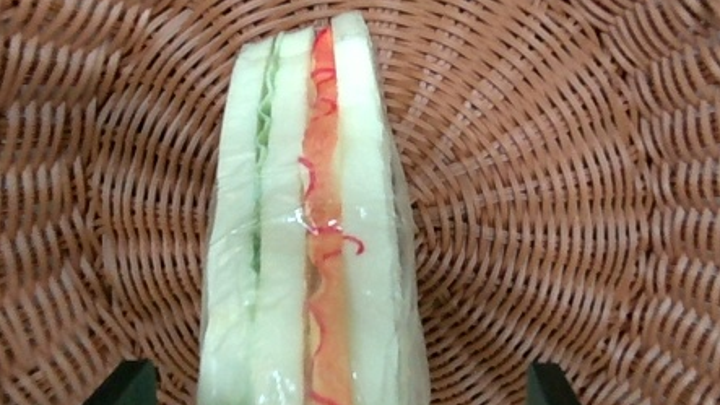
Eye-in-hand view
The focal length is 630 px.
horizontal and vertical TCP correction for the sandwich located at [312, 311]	left: 0.7 cm, then up: 2.1 cm
